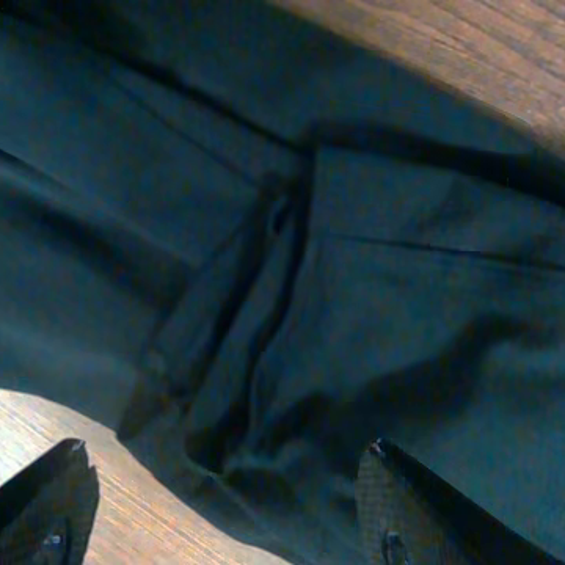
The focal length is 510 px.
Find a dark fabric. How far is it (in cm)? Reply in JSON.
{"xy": [178, 222], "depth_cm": 20.9}
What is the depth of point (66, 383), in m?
0.239
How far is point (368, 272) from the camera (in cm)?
19.0
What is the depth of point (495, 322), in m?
0.180
